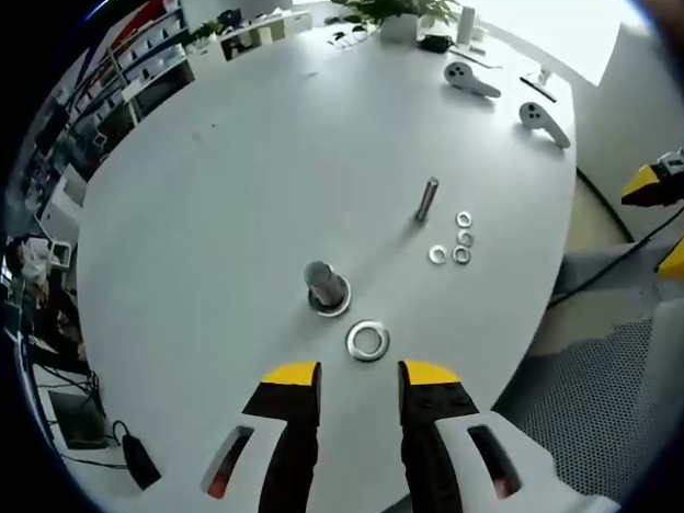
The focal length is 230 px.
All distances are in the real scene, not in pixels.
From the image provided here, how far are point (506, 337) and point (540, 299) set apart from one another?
0.065 m

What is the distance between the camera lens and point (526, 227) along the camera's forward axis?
213 millimetres

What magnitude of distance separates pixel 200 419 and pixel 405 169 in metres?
0.362

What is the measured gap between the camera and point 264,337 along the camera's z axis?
7.58 inches

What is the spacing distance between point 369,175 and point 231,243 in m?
0.173

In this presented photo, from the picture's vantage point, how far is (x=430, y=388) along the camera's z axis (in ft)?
0.235

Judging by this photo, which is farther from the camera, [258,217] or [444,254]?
[258,217]

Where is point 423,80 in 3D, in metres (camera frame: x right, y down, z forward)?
(0.167, -0.379, 0.369)

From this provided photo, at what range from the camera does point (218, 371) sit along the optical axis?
0.594 ft

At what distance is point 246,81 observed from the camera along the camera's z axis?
444mm

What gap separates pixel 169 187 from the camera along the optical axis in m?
0.294

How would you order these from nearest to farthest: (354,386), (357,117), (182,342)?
1. (354,386)
2. (182,342)
3. (357,117)

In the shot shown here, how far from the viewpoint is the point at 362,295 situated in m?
0.201

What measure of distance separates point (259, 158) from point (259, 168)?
0.071ft

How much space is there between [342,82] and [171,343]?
513mm

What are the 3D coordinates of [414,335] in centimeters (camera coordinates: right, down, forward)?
(6.1, 6.8, 18.2)

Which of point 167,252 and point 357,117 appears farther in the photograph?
point 357,117

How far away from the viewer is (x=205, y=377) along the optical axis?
7.02 inches

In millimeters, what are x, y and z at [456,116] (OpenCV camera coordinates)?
(189, -238, 305)

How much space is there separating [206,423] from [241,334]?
110mm

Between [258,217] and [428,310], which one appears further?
[258,217]

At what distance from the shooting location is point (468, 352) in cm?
17.0

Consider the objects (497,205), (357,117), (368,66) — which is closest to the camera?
(497,205)
